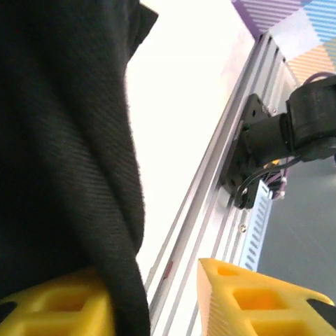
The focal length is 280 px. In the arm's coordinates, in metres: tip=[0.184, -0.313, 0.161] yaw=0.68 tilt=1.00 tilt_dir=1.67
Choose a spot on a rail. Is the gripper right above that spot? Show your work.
Rail: at (211, 189)
Spot straight below the gripper: (32, 268)
Error right in the picture ~ 0.202 m
Error up in the picture ~ 0.089 m
Picture right, in the arm's axes = (cos(yaw), sin(yaw)) = (cos(0.68), sin(0.68)) = (0.778, 0.629)
Picture up, in the arm's axes = (-sin(yaw), cos(yaw)) = (-0.629, 0.778)
Move = error right * picture right + error up * picture up = 0.202 * (0.778, 0.629) + 0.089 * (-0.629, 0.778) = (0.101, 0.196) m
New position = tip + move = (0.184, -0.313) + (0.101, 0.196) = (0.285, -0.117) m
Distance to move = sqrt(0.101**2 + 0.196**2) = 0.220 m
Lined up (within 0.02 m)? 0.220 >= 0.02, so no
